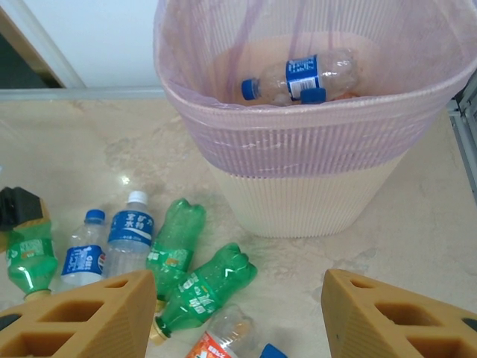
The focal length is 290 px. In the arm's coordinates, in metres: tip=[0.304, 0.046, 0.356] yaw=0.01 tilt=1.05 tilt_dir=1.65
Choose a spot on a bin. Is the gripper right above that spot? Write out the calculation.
Bin: at (313, 186)
Going straight down, the gripper lands at: (271, 346)
Error right in the image ~ 0.053 m
Error up in the image ~ 0.129 m
Image right, in the arm's axes = (cos(yaw), sin(yaw)) = (cos(0.01), sin(0.01)) = (1.000, 0.010)
Image up, in the arm's axes = (-sin(yaw), cos(yaw)) = (-0.010, 1.000)
Move = error right * image right + error up * image up = 0.053 * (1.000, 0.010) + 0.129 * (-0.010, 1.000) = (0.052, 0.130) m
New position = tip + move = (0.304, 0.046) + (0.052, 0.130) = (0.356, 0.176) m
Length of the move = sqrt(0.052**2 + 0.130**2) = 0.140 m
Lined up (within 0.02 m)? 0.140 >= 0.02, so no
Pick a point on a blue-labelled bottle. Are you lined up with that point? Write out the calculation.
Blue-labelled bottle: at (298, 76)
Going straight down, the gripper lands at: (271, 346)
Error right in the image ~ 0.058 m
Error up in the image ~ 0.303 m
Image right, in the arm's axes = (cos(yaw), sin(yaw)) = (cos(0.01), sin(0.01)) = (1.000, 0.010)
Image up, in the arm's axes = (-sin(yaw), cos(yaw)) = (-0.010, 1.000)
Move = error right * image right + error up * image up = 0.058 * (1.000, 0.010) + 0.303 * (-0.010, 1.000) = (0.055, 0.304) m
New position = tip + move = (0.304, 0.046) + (0.055, 0.304) = (0.359, 0.350) m
Length of the move = sqrt(0.055**2 + 0.304**2) = 0.309 m
Lined up (within 0.02 m)? 0.309 >= 0.02, so no
